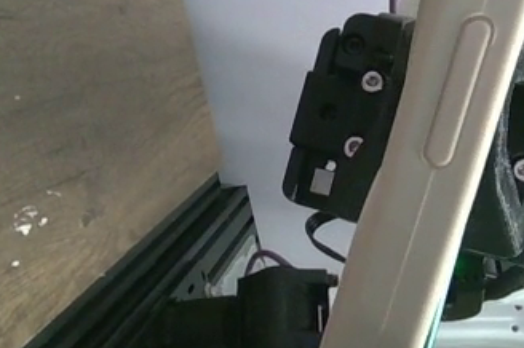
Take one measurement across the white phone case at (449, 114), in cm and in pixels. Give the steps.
Actual size ≈ 1.1 cm
Endpoints: (402, 101), (494, 127)
Size in pixels = √((494 − 402)² + (127 − 101)²) = 96 px
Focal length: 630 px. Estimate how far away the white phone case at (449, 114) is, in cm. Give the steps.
Depth = focal length × actual size ÷ size in pixels = 630 × 1.1 ÷ 96 = 7.2 cm
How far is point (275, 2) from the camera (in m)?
0.762
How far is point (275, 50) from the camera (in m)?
0.779
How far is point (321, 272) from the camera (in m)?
0.517
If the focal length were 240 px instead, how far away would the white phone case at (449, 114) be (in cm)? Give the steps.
Depth = focal length × actual size ÷ size in pixels = 240 × 1.1 ÷ 96 = 2.8 cm
